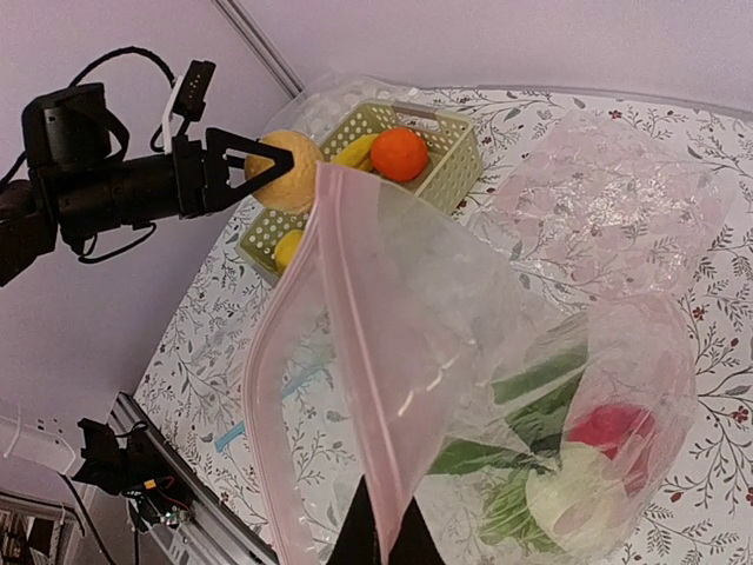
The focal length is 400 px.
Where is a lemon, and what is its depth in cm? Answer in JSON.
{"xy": [280, 250], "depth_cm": 50.7}
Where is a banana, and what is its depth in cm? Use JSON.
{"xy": [354, 155], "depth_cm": 53.6}
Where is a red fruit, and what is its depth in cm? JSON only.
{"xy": [607, 429], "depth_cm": 27.0}
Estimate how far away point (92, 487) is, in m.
0.556
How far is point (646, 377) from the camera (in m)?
0.290
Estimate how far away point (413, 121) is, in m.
0.512
